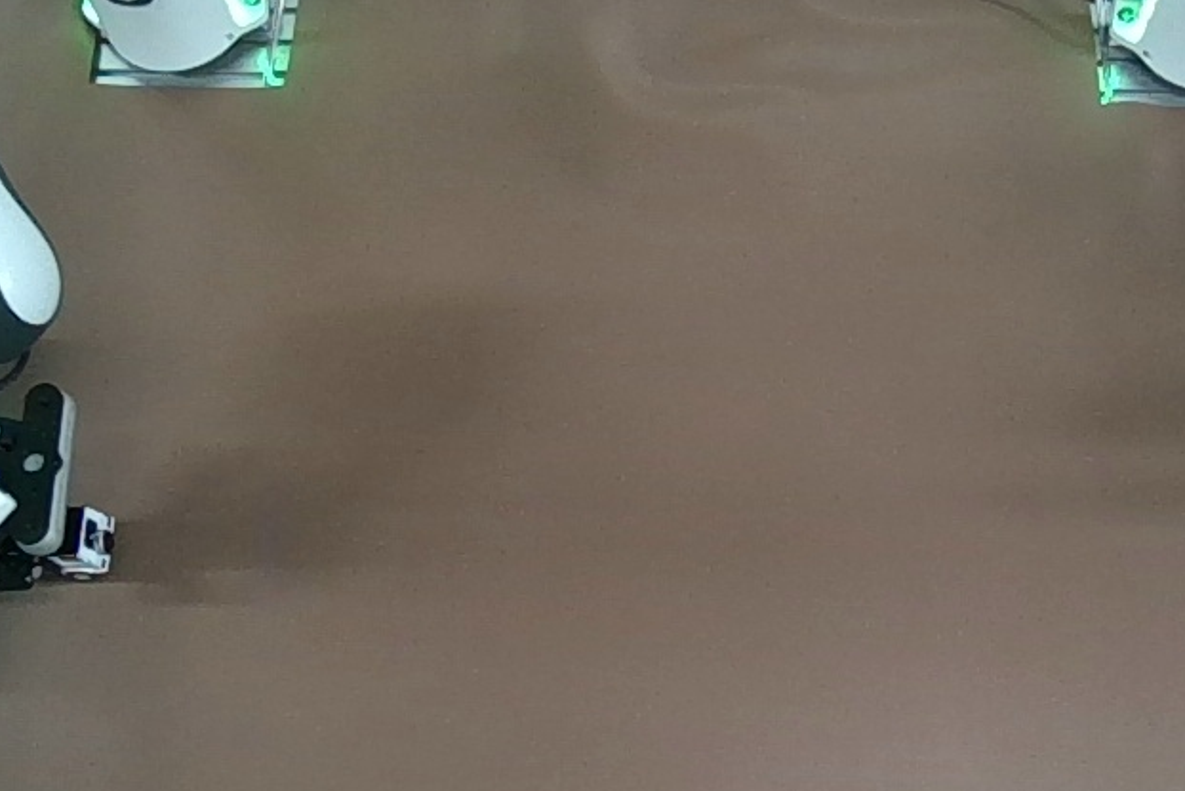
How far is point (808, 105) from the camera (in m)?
1.23
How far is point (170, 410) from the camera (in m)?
1.14
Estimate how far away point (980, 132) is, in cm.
123.1
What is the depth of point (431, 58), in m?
1.26
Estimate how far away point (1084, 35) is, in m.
1.26
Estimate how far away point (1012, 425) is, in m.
1.13
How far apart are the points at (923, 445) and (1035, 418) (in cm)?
10.7
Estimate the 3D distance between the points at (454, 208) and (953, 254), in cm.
48.3
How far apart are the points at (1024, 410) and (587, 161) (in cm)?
48.3
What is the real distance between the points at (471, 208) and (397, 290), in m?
0.11
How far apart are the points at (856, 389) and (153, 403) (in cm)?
64.6
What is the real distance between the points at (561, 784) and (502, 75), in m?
0.71
